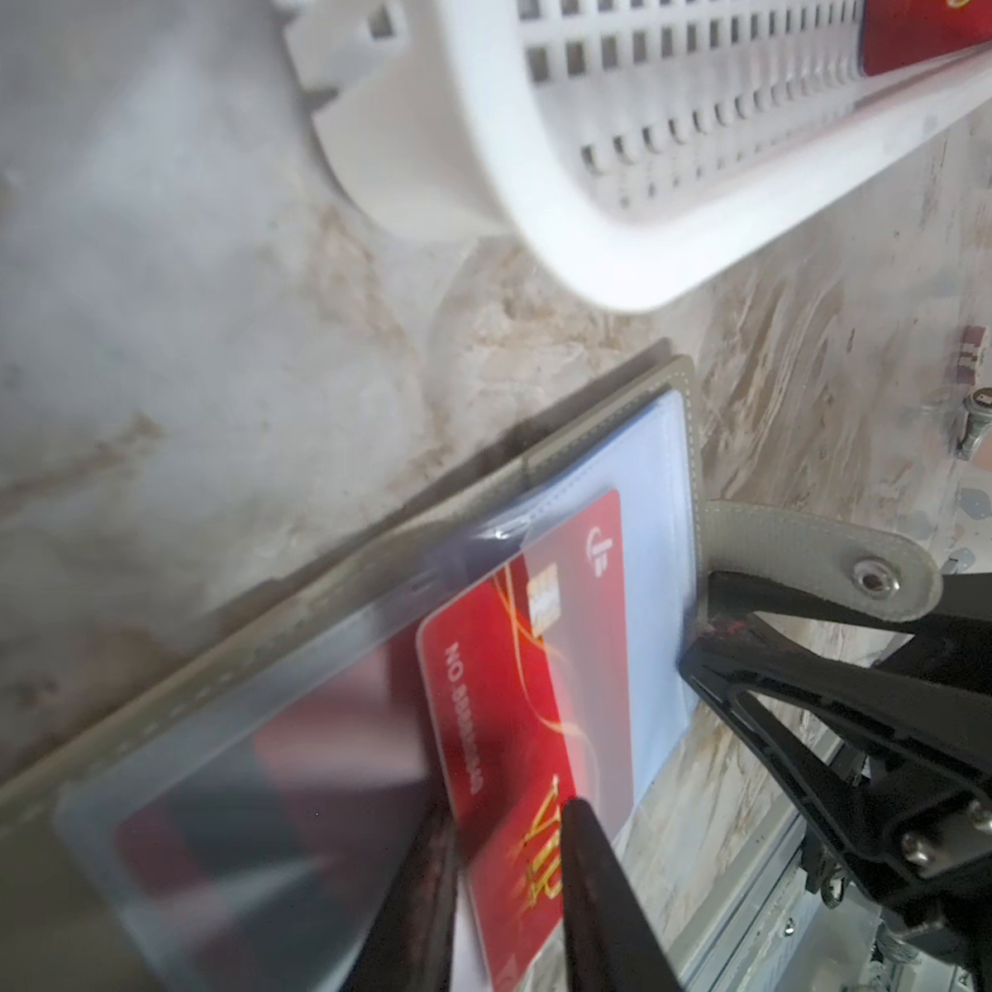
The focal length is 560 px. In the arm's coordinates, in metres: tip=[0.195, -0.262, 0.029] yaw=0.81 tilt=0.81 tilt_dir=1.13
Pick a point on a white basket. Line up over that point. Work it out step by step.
White basket: pixel (476, 153)
Where the gripper would land: (486, 813)
Gap right in the picture ≈ -0.028 m
Gap up in the picture ≈ 0.086 m
Picture right, in the arm's axes = (cos(yaw), sin(yaw)) = (cos(0.81), sin(0.81)) = (0.689, 0.724)
Picture up, in the arm's axes = (-sin(yaw), cos(yaw)) = (-0.724, 0.689)
Move = gap right × picture right + gap up × picture up = -0.028 × (0.689, 0.724) + 0.086 × (-0.724, 0.689) = (-0.082, 0.039) m
Goal = tip + move = (0.195, -0.262) + (-0.082, 0.039) = (0.113, -0.223) m
Distance to move = √((-0.082)² + 0.039²) = 0.091 m
Lined up before moving (within 0.02 m)? 0.091 ≥ 0.02, so no
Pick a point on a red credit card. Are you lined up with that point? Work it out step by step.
Red credit card: pixel (526, 646)
Where the gripper would land: (486, 813)
Gap right in the picture ≈ 0.011 m
Gap up in the picture ≈ 0.026 m
Picture right, in the arm's axes = (cos(yaw), sin(yaw)) = (cos(0.81), sin(0.81)) = (0.689, 0.724)
Picture up, in the arm's axes = (-sin(yaw), cos(yaw)) = (-0.724, 0.689)
Move = gap right × picture right + gap up × picture up = 0.011 × (0.689, 0.724) + 0.026 × (-0.724, 0.689) = (-0.011, 0.026) m
Goal = tip + move = (0.195, -0.262) + (-0.011, 0.026) = (0.184, -0.236) m
Distance to move = √((-0.011)² + 0.026²) = 0.028 m
Lined up (within 0.02 m)? 0.028 ≥ 0.02, so no
